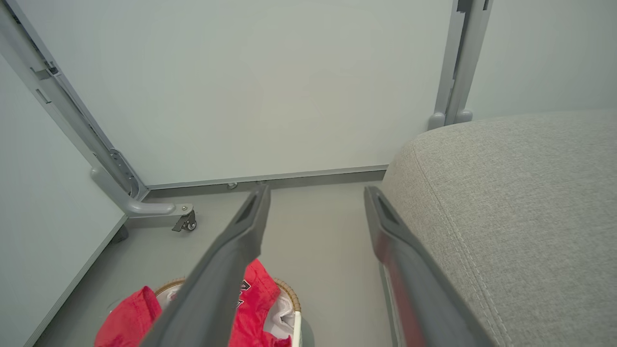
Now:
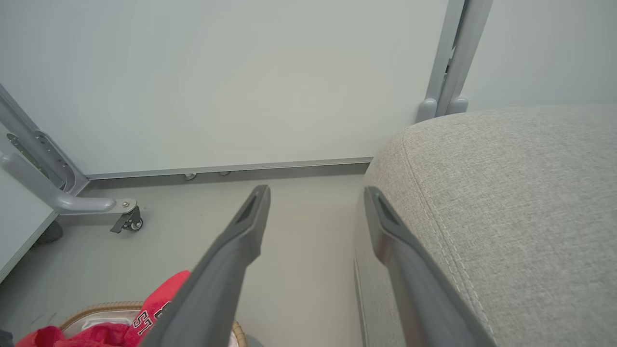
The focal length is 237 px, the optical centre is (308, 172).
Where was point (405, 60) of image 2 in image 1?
[414, 81]
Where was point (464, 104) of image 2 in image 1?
[469, 116]
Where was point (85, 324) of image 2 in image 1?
[169, 294]
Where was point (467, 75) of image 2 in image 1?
[469, 90]
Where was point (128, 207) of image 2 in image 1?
[187, 210]
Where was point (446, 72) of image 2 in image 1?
[452, 87]
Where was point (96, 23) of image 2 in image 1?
[170, 65]
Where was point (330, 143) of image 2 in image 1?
[353, 153]
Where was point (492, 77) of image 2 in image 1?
[492, 91]
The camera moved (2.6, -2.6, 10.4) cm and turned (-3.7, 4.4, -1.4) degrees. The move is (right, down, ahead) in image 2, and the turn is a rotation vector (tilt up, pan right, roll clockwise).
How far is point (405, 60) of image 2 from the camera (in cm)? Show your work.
Same point in image 1: (414, 81)
Lens distortion: small
Corrected for the turn = (414, 81) rotated by (3.7, -4.4, 1.4) degrees = (398, 69)
Parallax in y = 69 - 60 = 9 px, too small to triangulate
Estimated depth ≈ 47.5 cm
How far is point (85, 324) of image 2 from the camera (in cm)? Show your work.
Same point in image 1: (169, 294)
Lens distortion: too large to triangulate
Estimated depth ≈ 32.0 cm
